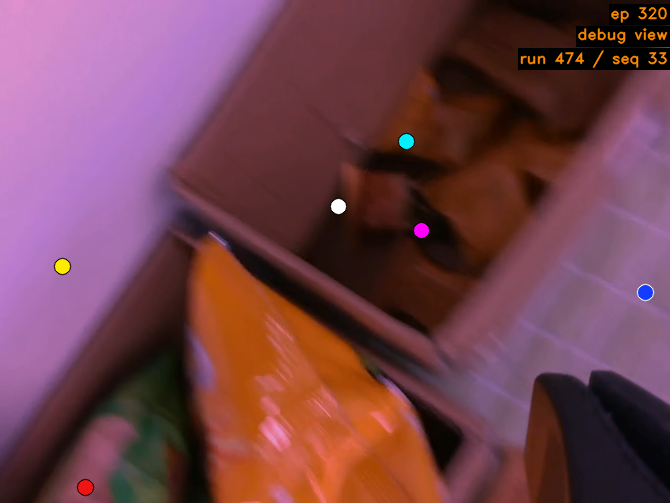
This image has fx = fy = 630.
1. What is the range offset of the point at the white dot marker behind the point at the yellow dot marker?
6.7 in.
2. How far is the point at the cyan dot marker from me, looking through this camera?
19.7 in.
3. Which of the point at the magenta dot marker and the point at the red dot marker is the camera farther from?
The point at the magenta dot marker.
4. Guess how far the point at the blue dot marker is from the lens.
17.0 in.
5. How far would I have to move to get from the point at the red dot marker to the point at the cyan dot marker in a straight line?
13.1 in.
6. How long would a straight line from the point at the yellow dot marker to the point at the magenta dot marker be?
9.9 in.
